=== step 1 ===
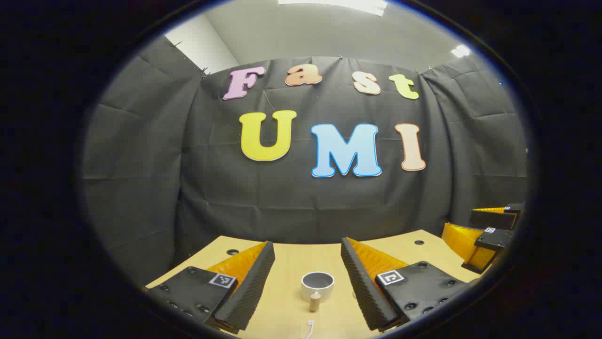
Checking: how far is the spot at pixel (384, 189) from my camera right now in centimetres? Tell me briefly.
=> 63.6 cm.
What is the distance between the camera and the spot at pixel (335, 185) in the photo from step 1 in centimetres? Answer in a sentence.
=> It's roughly 68.7 cm from the lens.
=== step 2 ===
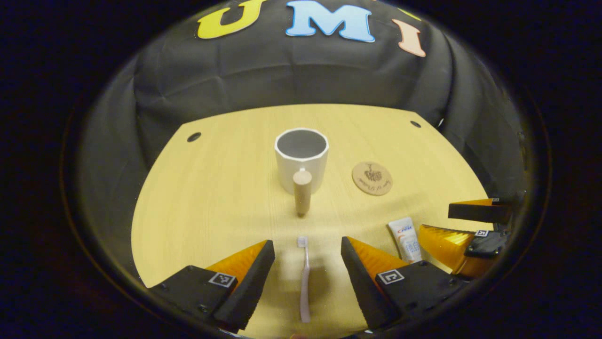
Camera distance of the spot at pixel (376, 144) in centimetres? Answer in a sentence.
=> That's 39.5 cm.
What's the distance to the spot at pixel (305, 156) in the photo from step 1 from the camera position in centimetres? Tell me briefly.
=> Depth: 70.7 cm.
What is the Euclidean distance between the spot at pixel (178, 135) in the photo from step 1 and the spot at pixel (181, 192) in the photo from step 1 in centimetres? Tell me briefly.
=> Somewhere around 41.0 cm.
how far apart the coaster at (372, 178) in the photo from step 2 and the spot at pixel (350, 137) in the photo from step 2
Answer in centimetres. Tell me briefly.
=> 16.9 cm
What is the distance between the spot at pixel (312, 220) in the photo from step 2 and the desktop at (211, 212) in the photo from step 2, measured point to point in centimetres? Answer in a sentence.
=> I get 19.3 cm.
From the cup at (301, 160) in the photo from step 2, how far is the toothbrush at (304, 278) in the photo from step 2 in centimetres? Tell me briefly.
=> Just about 19.6 cm.
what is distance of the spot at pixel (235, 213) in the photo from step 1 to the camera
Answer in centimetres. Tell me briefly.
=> 71.0 cm, roughly.
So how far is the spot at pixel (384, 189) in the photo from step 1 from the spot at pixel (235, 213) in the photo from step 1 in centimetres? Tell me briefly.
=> Roughly 75.6 cm in a straight line.
